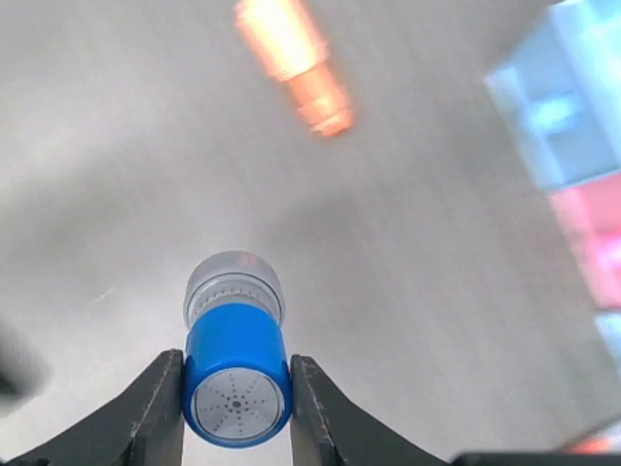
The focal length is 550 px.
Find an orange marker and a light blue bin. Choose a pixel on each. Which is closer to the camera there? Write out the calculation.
Orange marker: at (273, 23), depth ≈ 28.7 cm
Light blue bin: at (596, 92), depth ≈ 23.0 cm
Compare the depths: 23.0 < 28.7
Closer: light blue bin
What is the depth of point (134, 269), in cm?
31.6
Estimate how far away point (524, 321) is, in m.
0.305
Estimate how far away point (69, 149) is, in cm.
31.2
